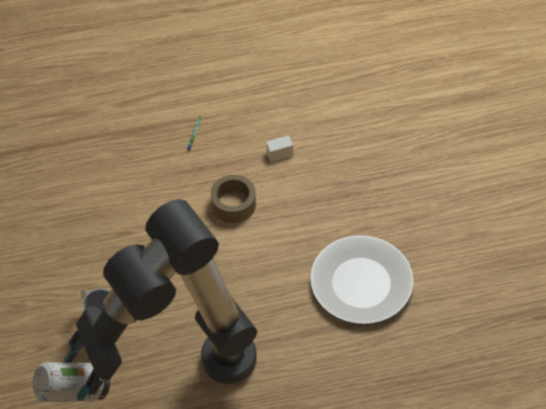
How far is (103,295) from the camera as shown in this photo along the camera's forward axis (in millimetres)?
2365

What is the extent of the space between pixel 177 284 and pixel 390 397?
0.53 metres

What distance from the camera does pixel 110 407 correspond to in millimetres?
2312

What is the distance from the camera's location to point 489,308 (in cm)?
243.5

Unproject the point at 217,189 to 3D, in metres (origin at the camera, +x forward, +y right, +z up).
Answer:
(2.568, -0.129, 0.034)

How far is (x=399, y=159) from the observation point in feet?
8.76

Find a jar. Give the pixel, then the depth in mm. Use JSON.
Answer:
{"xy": [65, 383], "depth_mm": 1986}

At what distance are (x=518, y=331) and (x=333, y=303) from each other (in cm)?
40.3

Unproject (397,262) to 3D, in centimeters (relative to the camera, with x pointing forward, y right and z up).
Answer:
(248.7, 28.0, -12.9)

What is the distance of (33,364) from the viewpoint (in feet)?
7.78

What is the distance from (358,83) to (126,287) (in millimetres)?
1144

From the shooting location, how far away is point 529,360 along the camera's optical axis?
92.99 inches

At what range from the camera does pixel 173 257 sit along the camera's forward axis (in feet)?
6.10

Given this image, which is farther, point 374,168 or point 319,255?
point 374,168

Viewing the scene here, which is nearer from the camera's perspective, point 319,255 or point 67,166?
point 319,255

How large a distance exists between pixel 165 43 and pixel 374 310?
945 mm

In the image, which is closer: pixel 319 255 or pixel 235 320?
pixel 235 320

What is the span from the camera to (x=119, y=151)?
8.845 feet
